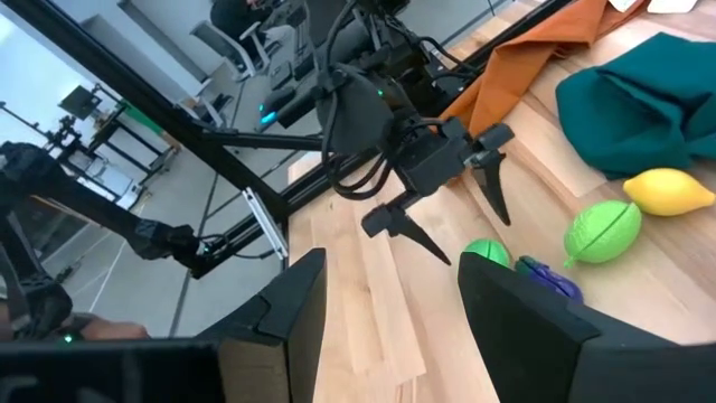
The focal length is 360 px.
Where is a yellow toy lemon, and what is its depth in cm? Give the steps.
Location: (665, 190)
Opposite edges: (669, 168), (669, 215)
Apparent span = 215 − 168 = 47 px
Actual span ≈ 4.2 cm
Depth = focal length × actual span ÷ apparent span = 360 × 4.2 ÷ 47 = 32.2 cm
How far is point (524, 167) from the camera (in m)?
0.473
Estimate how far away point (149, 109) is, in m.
0.579
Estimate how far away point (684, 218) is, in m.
0.331
